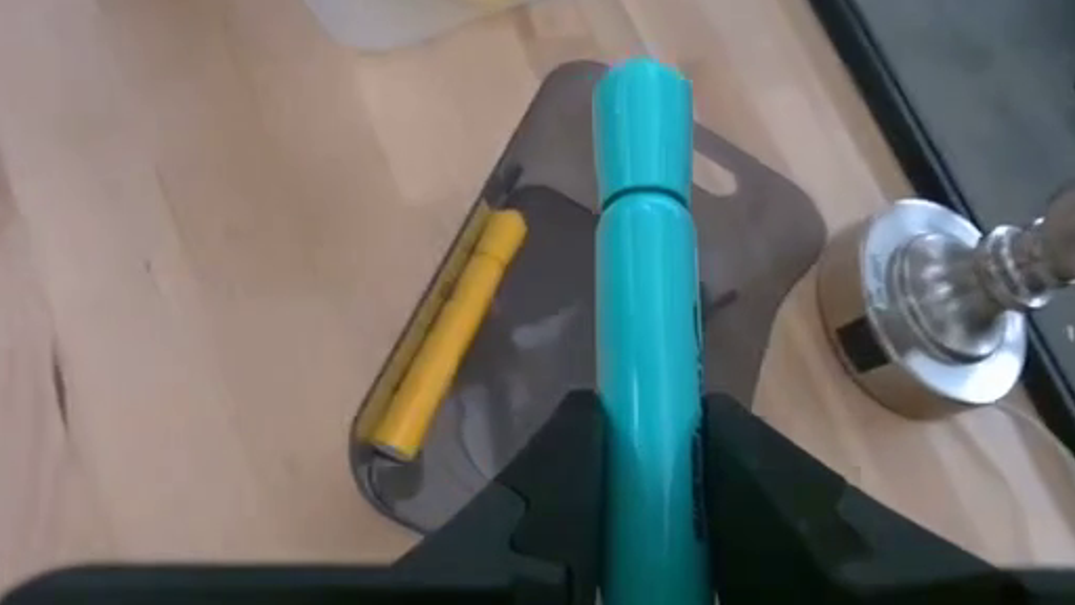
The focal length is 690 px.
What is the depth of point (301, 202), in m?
0.298
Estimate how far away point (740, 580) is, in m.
0.083
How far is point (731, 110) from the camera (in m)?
0.421
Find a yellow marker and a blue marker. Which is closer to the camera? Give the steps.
Yellow marker: pixel (397, 437), depth ≈ 26.9 cm
Blue marker: pixel (660, 597), depth ≈ 8.8 cm
Depths: 8.8 < 26.9
Closer: blue marker
